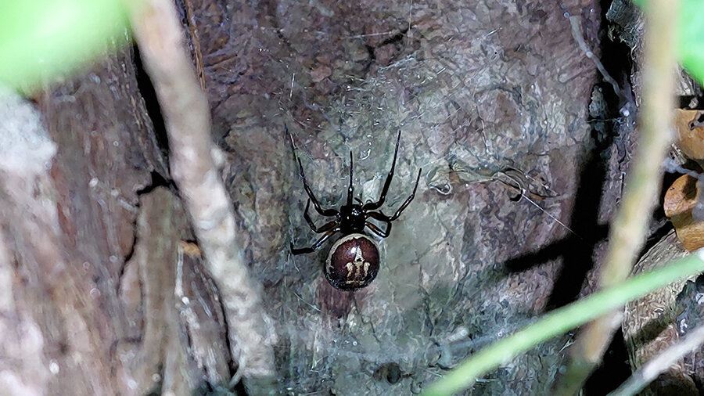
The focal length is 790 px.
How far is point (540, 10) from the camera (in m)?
0.123
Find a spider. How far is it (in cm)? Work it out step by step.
Location: (351, 226)
Endpoints: (345, 289), (351, 151)
Size in pixels = sqrt((351 - 345)**2 + (289 - 151)**2) = 138 px
True size ~ 2.3 cm
Depth = focal length * true size / size in pixels = 790 * 2.3 / 138 = 13.2 cm
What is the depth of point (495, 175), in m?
0.128
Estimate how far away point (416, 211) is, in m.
0.133
